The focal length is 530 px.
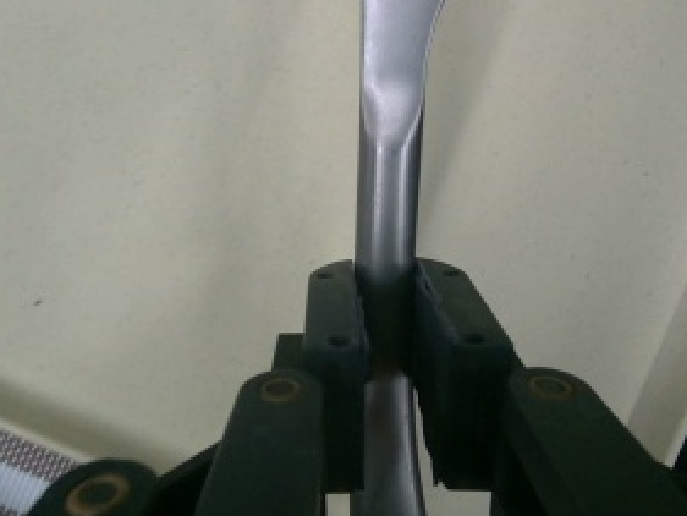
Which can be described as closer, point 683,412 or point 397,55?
point 397,55

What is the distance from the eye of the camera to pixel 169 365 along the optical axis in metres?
0.154

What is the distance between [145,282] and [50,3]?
3.36 inches

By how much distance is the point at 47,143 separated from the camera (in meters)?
0.152

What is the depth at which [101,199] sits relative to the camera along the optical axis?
0.503 feet

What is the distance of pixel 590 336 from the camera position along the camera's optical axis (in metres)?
0.164

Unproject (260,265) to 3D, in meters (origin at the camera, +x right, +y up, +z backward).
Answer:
(-0.025, -0.002, -0.157)

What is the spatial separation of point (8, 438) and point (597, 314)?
179 mm

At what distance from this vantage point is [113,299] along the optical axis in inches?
6.01

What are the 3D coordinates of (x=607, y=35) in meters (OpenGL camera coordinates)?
(0.082, 0.069, -0.166)

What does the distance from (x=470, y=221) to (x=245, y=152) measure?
71 mm

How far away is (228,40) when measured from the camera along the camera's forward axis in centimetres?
15.7

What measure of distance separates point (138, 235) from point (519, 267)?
11.4 cm

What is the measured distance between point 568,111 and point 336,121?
0.072 meters

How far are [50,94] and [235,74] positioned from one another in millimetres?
54

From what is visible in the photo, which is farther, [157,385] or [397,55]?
[157,385]

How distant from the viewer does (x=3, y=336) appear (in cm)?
15.0

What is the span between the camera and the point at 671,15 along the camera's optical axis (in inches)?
6.59

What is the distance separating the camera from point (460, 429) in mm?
72

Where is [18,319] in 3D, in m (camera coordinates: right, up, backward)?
(-0.093, -0.018, -0.150)
